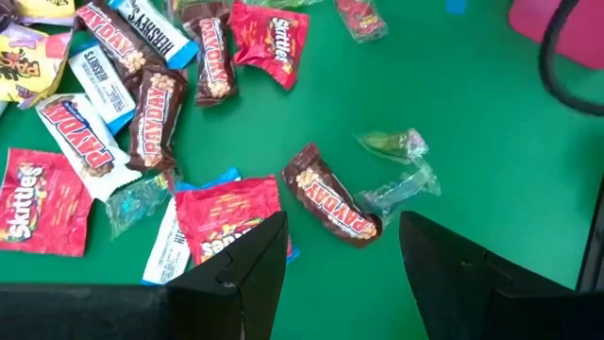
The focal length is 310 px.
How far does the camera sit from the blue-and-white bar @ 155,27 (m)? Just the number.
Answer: 0.274
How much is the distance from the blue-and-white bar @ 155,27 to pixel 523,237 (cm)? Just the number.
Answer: 38.4
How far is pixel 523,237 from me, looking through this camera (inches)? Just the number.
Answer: 10.8
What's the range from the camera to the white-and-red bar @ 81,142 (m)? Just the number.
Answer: 0.242
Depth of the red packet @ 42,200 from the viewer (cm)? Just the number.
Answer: 24.8
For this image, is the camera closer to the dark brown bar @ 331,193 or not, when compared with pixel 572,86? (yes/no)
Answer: Yes.
